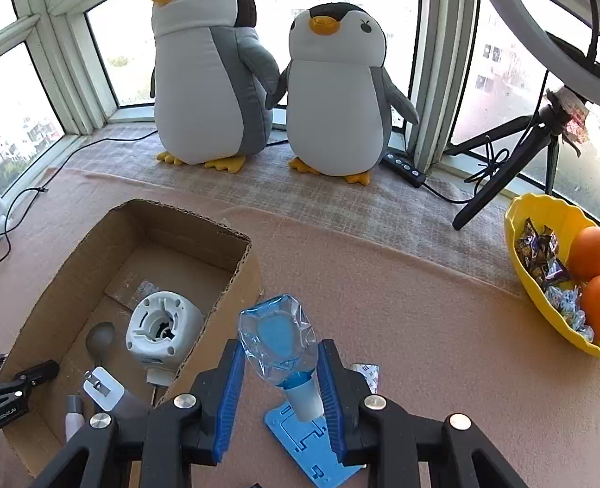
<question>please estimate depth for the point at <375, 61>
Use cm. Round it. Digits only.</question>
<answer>24</answer>
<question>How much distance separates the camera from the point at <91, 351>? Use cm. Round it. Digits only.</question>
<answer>21</answer>
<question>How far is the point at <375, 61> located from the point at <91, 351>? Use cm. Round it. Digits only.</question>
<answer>40</answer>
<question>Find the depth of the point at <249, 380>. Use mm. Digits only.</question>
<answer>204</answer>
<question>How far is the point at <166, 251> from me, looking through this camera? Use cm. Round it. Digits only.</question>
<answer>28</answer>
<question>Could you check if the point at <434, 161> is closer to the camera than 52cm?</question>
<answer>yes</answer>
